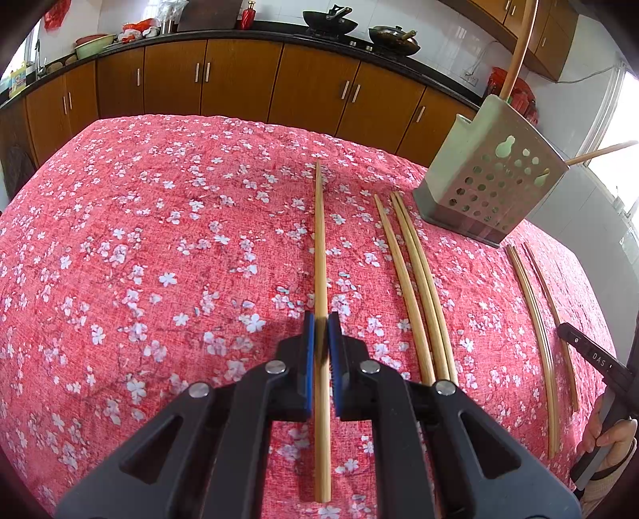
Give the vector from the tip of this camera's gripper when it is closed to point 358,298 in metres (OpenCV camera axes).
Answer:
(0.025, -0.011, 0.019)

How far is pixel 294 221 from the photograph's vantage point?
0.18 meters

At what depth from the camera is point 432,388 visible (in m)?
0.07

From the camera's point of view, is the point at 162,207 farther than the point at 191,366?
Yes

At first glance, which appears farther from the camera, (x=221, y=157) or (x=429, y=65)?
(x=429, y=65)

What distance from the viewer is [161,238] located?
5.37 inches

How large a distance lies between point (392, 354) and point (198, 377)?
10.5 centimetres

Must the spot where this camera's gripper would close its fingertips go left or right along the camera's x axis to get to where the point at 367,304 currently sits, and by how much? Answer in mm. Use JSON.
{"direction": "right", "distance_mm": 30}

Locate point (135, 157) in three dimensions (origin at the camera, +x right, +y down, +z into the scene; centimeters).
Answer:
(-18.5, -10.5, 18.0)

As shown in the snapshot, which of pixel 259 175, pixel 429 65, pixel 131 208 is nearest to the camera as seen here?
pixel 131 208

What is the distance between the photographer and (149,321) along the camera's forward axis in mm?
104

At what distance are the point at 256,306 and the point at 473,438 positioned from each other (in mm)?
117

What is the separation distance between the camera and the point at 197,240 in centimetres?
14.4

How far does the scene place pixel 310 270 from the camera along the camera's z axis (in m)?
0.15

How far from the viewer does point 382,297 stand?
0.15 metres

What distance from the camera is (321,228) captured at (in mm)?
173

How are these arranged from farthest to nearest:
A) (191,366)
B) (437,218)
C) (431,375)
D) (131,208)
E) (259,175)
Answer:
1. (437,218)
2. (259,175)
3. (131,208)
4. (431,375)
5. (191,366)

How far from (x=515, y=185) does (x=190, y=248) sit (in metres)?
0.29

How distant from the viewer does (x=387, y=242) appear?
0.19 meters

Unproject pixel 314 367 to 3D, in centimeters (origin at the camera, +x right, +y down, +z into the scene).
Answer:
(-0.2, 5.3, 11.4)

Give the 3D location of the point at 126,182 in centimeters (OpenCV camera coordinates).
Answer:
(-16.8, -6.8, 15.7)

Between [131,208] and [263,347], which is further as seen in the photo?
[131,208]

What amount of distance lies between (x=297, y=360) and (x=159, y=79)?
58.58 inches

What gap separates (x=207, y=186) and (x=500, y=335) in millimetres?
275

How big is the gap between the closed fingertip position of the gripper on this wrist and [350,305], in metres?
0.03

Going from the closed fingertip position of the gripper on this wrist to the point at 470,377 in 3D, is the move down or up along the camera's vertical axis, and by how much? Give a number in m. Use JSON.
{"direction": "down", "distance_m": 0.045}

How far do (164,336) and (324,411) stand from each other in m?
0.09
